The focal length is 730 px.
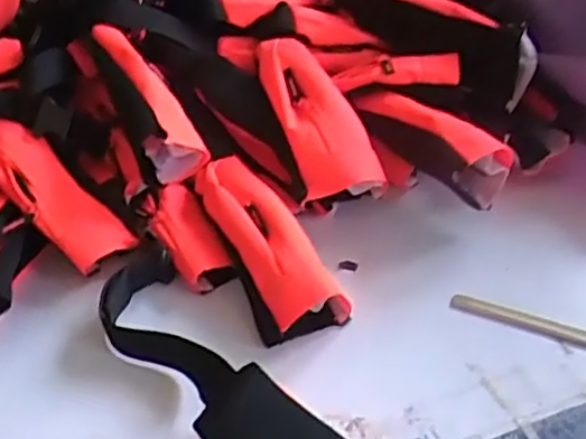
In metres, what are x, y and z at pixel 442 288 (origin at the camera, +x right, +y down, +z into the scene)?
(0.149, 0.069, 0.732)

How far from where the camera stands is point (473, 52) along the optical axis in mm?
819

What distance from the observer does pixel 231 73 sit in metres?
0.837

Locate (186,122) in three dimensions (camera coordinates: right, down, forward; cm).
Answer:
(-11.0, -10.0, 74.9)

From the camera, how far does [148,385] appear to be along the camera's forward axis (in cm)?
65.5

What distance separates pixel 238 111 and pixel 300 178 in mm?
109

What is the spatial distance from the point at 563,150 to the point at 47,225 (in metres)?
0.577

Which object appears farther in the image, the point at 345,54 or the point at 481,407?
the point at 345,54

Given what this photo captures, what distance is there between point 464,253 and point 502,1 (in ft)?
1.208

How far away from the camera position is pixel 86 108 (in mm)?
854

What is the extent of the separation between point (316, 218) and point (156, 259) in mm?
181

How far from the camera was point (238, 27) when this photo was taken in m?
0.884

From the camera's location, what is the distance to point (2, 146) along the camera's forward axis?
75.0 cm

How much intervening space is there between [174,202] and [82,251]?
4.29 inches

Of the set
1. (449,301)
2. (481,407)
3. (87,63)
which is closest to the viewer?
(481,407)

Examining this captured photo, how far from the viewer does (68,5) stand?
2.752 ft

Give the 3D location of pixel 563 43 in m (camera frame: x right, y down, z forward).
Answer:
(0.353, -0.231, 0.961)

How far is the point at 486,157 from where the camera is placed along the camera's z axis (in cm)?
73.6

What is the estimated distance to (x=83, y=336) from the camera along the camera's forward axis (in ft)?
2.271

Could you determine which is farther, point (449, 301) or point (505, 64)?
point (505, 64)

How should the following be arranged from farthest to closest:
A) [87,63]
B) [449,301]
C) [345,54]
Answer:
[345,54] → [87,63] → [449,301]

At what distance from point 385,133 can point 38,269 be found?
0.398 meters

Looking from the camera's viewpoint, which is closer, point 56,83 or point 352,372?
point 352,372
